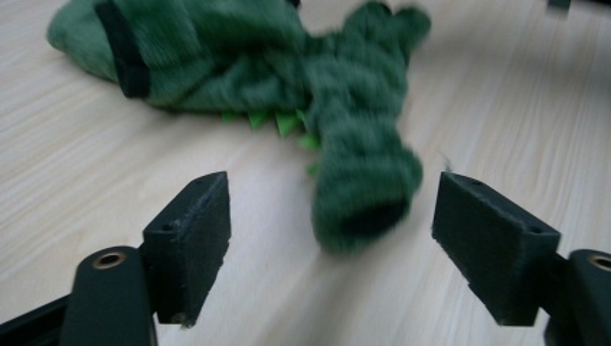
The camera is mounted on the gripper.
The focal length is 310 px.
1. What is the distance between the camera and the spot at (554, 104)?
23.6 cm
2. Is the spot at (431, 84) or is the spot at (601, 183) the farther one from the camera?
the spot at (431, 84)
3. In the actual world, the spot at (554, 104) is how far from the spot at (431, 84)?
9.3 cm
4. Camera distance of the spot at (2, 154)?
18.2 cm
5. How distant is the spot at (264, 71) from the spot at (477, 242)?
15.4 cm
